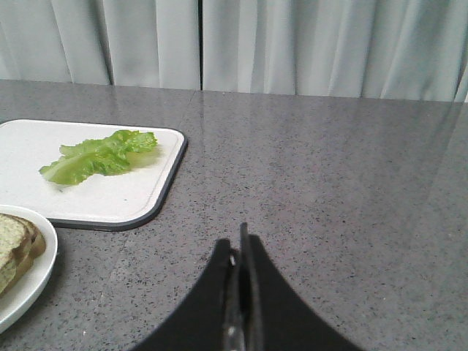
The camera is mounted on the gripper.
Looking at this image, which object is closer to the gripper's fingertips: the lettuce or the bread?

The bread.

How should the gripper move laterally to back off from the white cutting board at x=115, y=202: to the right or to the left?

Right.

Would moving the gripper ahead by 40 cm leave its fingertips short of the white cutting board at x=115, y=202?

No.

